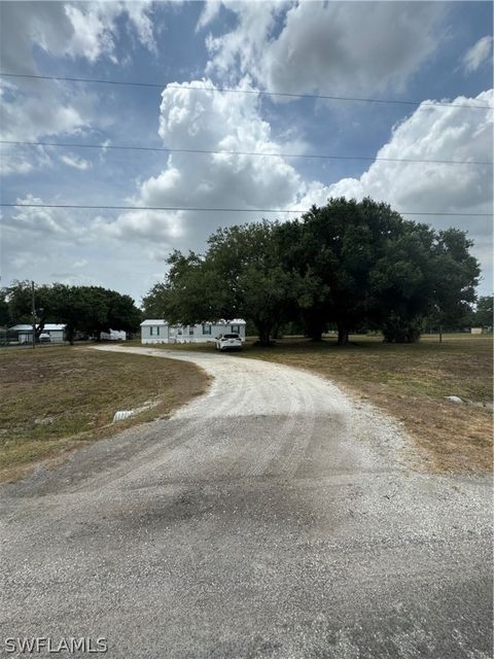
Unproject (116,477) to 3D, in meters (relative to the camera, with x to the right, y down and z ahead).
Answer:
(-1.42, 1.61, 3.58)

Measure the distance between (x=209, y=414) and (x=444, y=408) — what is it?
4945 mm

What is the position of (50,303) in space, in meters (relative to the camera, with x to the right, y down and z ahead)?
(-24.40, -3.27, 40.94)

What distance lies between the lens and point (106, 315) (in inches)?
1969

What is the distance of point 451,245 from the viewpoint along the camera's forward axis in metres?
26.8

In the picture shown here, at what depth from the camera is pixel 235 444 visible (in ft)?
15.1

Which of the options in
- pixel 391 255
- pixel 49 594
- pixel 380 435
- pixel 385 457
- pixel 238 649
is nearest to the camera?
pixel 238 649

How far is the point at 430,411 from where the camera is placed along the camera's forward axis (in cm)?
662

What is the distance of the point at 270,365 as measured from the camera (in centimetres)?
1456

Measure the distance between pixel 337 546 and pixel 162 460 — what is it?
230cm

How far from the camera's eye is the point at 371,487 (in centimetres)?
341

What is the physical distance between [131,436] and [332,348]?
21.1m

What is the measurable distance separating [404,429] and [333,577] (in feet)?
12.2

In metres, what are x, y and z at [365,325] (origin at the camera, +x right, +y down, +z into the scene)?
(11.89, -0.36, 32.91)

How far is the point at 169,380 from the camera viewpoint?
10.8m

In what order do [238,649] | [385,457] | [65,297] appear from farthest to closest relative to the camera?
[65,297], [385,457], [238,649]

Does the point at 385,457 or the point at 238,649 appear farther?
the point at 385,457

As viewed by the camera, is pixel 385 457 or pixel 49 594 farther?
pixel 385 457

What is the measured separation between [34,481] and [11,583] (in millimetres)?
1610

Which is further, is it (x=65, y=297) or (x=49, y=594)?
(x=65, y=297)

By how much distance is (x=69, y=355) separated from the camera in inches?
867

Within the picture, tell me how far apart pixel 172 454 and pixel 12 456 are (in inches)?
84.3

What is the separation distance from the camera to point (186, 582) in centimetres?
211
